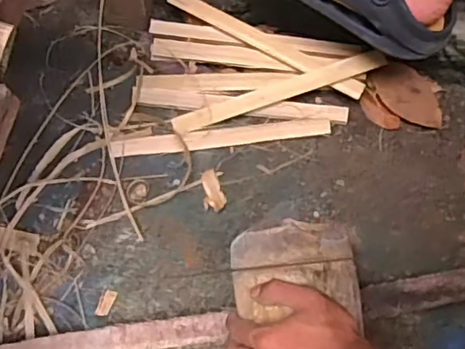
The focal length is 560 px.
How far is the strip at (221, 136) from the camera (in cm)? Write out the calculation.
Endpoints: (109, 151), (330, 125)
Actual size ≈ 27.9 cm
Apparent size = √((330 − 109)² + (151 − 125)²) = 223 px
Distance = focal length × actual size / apparent size = 560 × 27.9 / 223 = 70.1 cm
